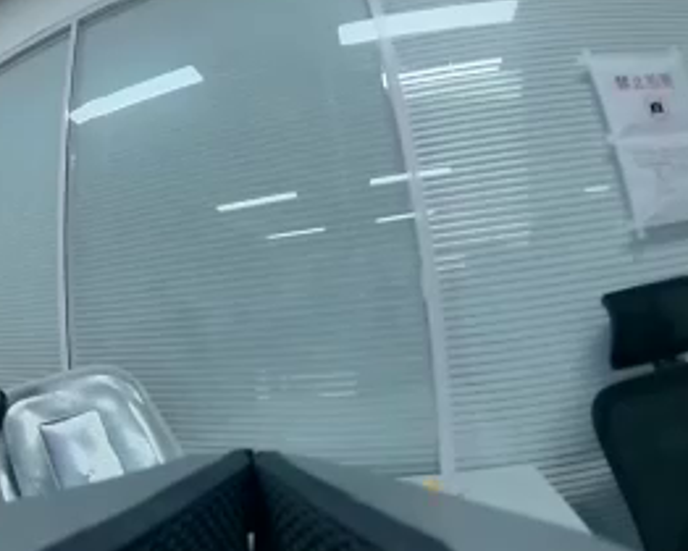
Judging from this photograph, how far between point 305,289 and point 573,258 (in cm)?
65.3

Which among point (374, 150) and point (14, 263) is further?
point (14, 263)

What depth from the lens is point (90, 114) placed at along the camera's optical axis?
3.643 feet

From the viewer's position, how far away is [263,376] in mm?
978

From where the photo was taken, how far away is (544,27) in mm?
973

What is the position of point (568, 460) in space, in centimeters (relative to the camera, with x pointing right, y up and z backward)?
(55.1, -44.0, -89.1)

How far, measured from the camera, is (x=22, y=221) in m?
1.106

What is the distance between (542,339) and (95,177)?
1349 millimetres

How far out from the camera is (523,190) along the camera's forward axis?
950 mm

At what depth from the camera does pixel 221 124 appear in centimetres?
104.6

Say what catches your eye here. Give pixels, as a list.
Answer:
- clear lid [64, 434]

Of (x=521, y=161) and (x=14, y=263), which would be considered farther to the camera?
(x=14, y=263)

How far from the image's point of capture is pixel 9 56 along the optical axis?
1.184 m

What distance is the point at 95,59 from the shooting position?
113.0cm

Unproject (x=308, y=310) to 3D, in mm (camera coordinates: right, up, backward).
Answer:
(-86, -88, -980)

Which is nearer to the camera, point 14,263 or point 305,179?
point 305,179

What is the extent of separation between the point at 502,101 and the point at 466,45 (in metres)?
0.188

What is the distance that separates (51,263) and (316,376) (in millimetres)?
939
